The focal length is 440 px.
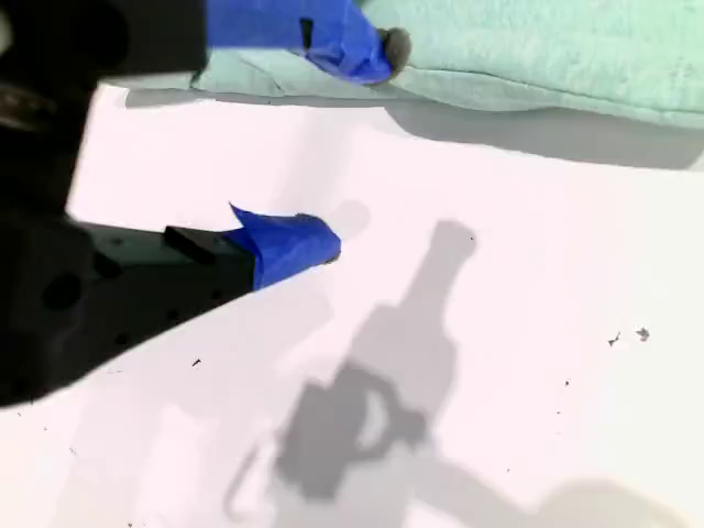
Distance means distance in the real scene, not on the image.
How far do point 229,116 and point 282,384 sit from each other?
0.120m

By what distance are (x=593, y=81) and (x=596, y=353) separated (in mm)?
66

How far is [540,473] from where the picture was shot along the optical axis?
0.349 ft

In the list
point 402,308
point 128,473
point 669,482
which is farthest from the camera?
point 128,473

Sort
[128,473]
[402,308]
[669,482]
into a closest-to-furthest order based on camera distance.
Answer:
[669,482]
[402,308]
[128,473]

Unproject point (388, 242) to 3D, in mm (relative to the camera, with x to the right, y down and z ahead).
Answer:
(11, -9, 139)

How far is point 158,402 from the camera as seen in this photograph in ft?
0.627

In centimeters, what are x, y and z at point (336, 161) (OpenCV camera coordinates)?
(-0.7, -3.9, 15.5)

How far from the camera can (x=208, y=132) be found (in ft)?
0.660

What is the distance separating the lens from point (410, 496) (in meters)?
0.125

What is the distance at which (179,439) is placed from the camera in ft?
0.591

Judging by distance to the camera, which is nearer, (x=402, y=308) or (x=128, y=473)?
(x=402, y=308)

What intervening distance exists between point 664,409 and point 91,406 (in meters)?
0.236

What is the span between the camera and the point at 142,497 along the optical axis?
187 mm

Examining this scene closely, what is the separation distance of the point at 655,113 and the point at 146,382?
0.211 metres

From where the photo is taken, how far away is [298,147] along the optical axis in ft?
0.545

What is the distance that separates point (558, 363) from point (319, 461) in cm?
8.3

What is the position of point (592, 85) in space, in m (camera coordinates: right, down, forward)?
(0.058, -0.045, 0.105)

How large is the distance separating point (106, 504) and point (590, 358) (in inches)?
8.51

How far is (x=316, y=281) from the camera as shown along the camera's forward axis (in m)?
0.154

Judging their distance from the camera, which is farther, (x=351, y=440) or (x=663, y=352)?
(x=351, y=440)

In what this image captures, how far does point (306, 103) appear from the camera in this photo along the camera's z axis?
0.546ft

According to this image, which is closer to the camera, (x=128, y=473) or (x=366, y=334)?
(x=366, y=334)
